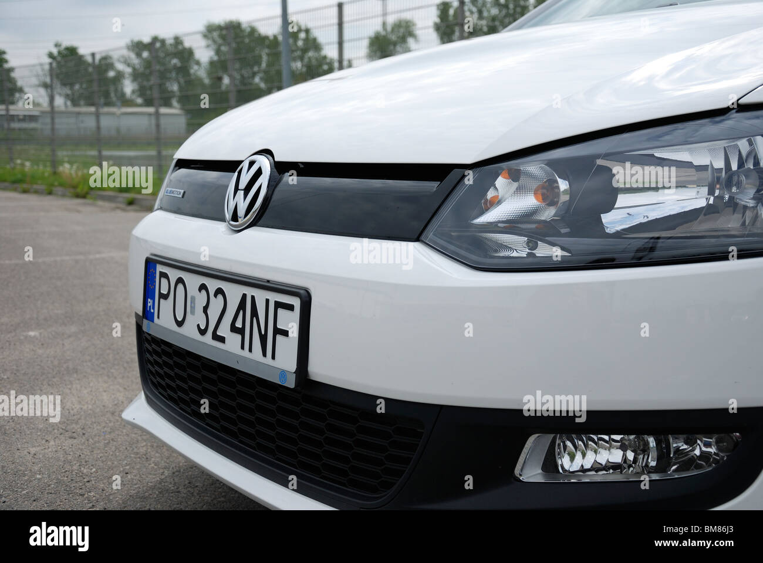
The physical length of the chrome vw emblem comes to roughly 13 centimetres.
